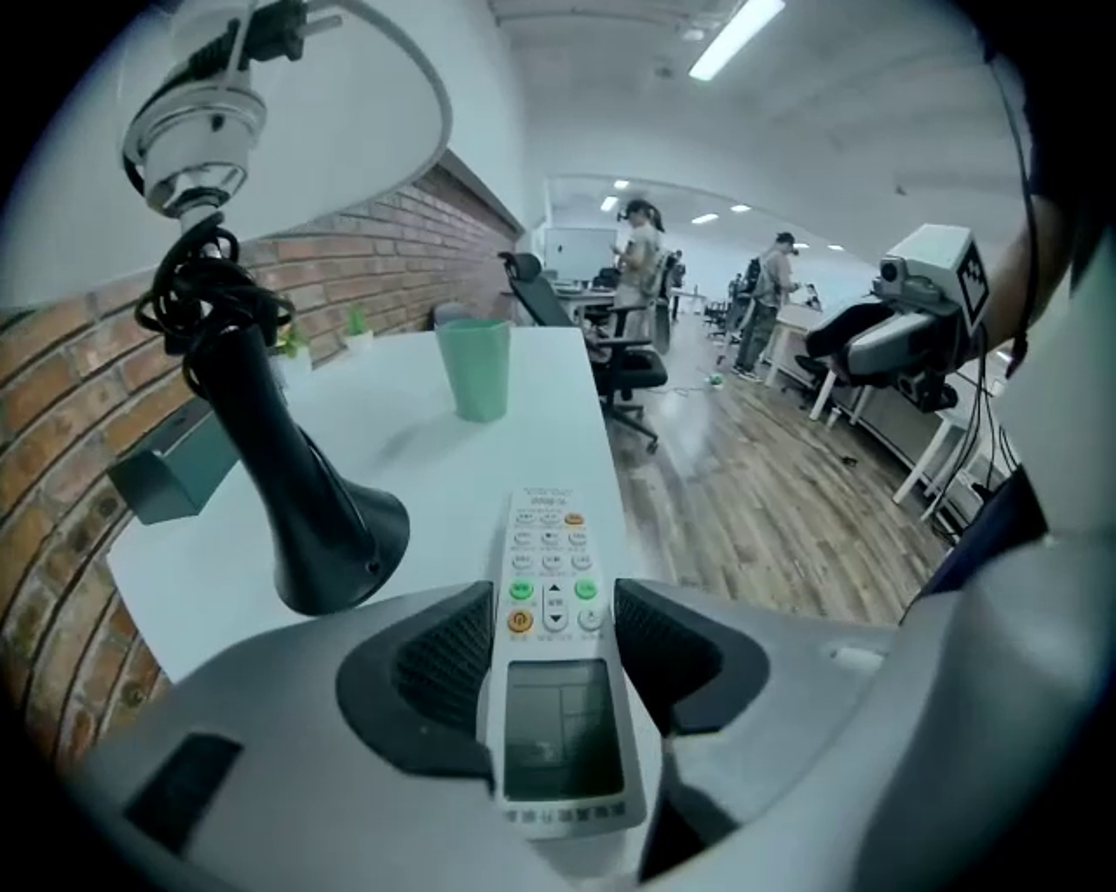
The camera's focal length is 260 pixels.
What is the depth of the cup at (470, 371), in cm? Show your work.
True span ≈ 5.7 cm
Edge pixels: (447, 371), (508, 371)
Apparent span = 508 − 447 = 61 px
Depth = focal length × true span / apparent span = 260 × 5.7 / 61 = 24.3 cm
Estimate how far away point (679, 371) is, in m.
2.721
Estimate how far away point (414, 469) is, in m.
0.201
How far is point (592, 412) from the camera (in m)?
0.281
